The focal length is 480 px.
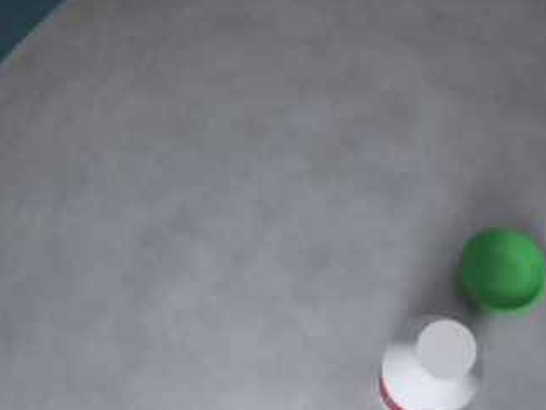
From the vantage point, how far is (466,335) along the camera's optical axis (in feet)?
0.702

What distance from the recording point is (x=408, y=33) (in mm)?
520

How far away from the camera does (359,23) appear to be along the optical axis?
0.538 meters

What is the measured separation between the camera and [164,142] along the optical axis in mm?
497

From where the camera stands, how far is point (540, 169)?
411mm

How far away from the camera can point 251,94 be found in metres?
0.507

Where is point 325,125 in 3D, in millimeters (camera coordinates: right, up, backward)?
(50, 79, -472)

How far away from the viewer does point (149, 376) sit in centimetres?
38.5

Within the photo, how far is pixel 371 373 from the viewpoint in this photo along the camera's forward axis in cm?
35.4
